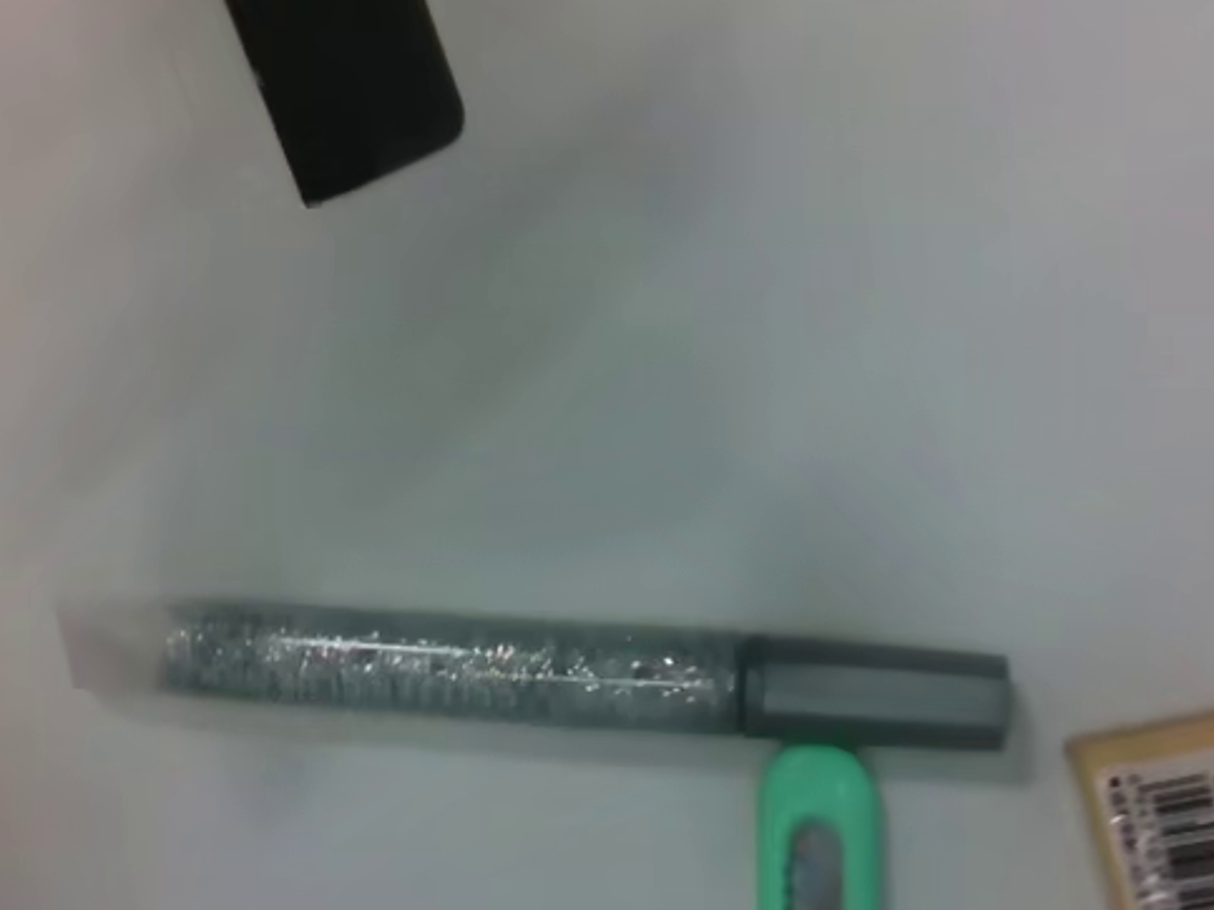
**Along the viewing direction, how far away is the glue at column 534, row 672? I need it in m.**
About 0.204 m.

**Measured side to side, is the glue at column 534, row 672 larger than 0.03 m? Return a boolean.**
False

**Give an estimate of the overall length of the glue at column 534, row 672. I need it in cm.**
About 13.5 cm.

